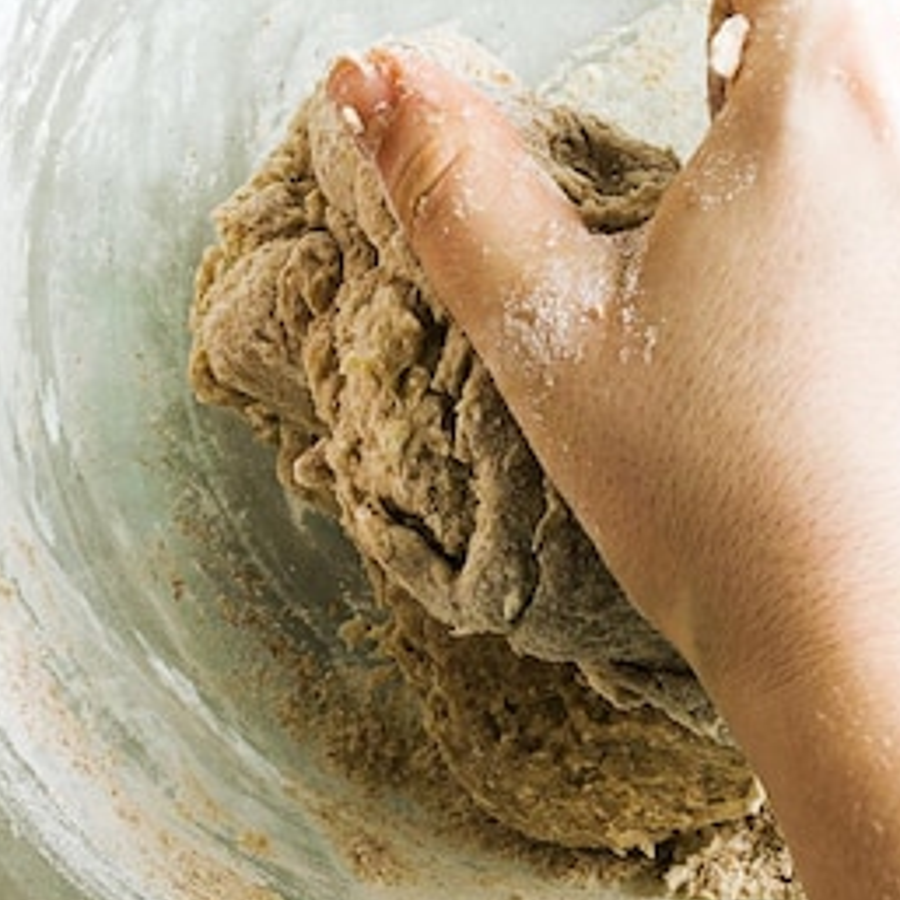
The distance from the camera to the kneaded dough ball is 49.1 centimetres.
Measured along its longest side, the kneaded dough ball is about 12.5 centimetres.
